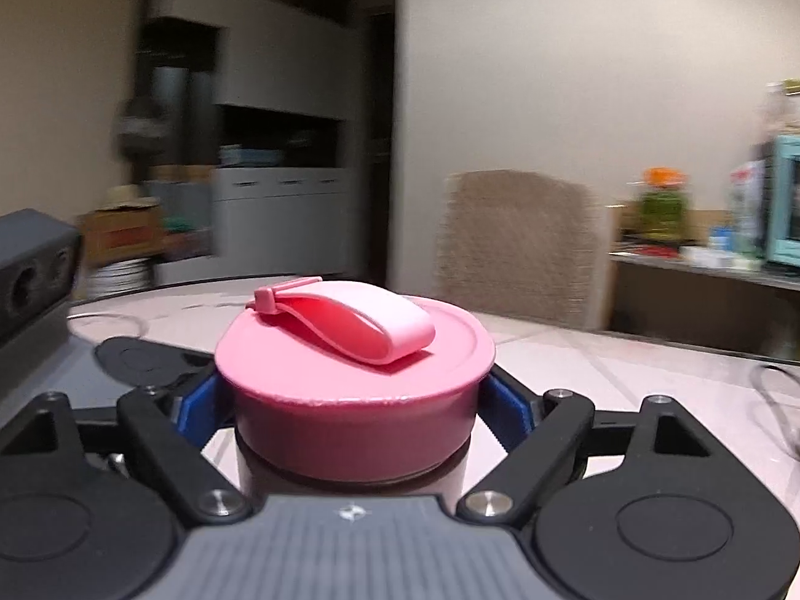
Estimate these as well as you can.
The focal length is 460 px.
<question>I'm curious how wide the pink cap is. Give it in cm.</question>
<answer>7.4 cm.</answer>
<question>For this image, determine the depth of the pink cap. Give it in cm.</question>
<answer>10.6 cm.</answer>
